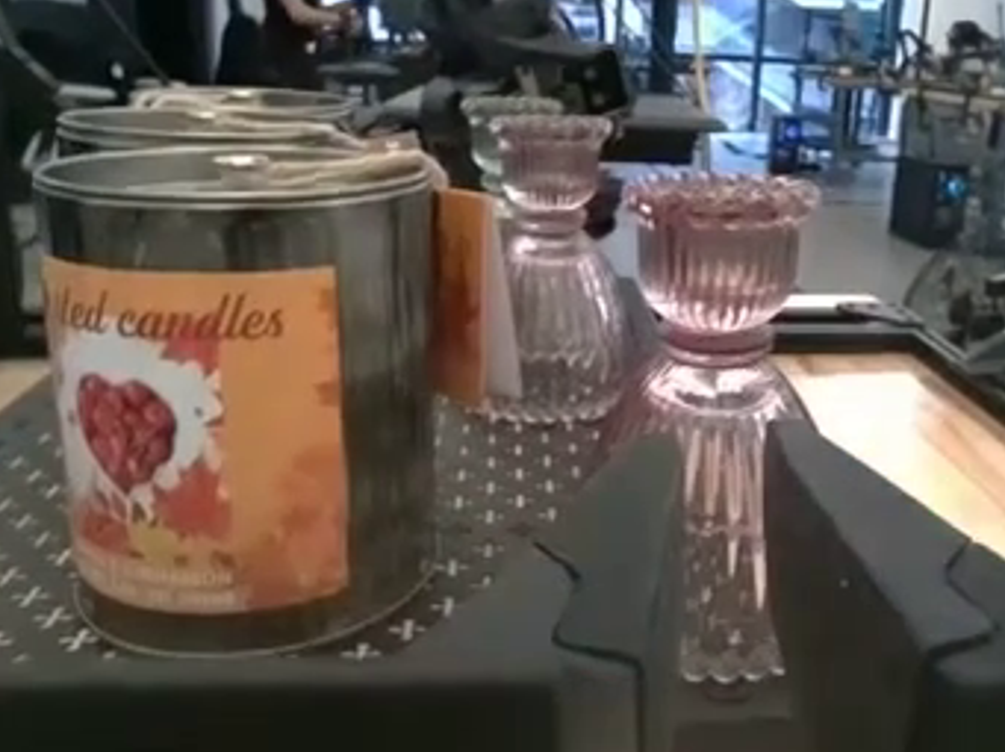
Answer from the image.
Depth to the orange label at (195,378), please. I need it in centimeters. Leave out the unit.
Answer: 17.8
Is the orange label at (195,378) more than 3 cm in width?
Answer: Yes
